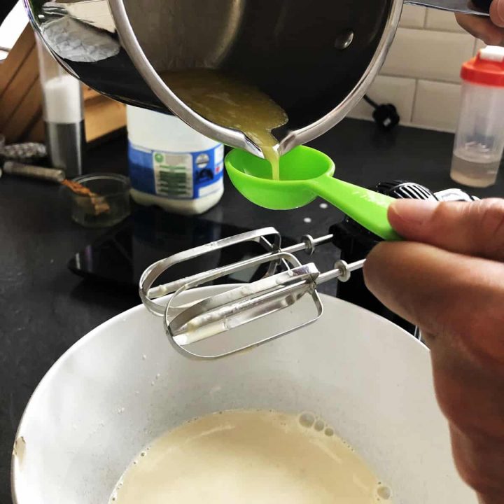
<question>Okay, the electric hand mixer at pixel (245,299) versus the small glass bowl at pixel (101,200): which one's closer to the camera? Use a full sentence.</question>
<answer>When the electric hand mixer at pixel (245,299) and the small glass bowl at pixel (101,200) are compared by distance to the camera, the closer is the electric hand mixer.</answer>
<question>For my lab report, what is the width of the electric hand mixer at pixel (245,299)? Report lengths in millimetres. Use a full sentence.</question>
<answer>The width across the electric hand mixer at pixel (245,299) works out to 89 mm.</answer>
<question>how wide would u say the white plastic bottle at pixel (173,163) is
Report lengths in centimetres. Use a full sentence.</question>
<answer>Width-wise, the white plastic bottle at pixel (173,163) comes in at 10.0 cm.</answer>
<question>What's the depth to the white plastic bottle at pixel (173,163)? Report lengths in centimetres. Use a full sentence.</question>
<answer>The range from the camera to the white plastic bottle at pixel (173,163) is 98.6 cm.</answer>
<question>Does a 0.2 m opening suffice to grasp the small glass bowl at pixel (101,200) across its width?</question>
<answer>Yes.</answer>
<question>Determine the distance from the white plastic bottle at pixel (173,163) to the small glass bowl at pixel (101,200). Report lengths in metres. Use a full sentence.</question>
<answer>The white plastic bottle at pixel (173,163) and the small glass bowl at pixel (101,200) sit about 0.085 m from each other.</answer>
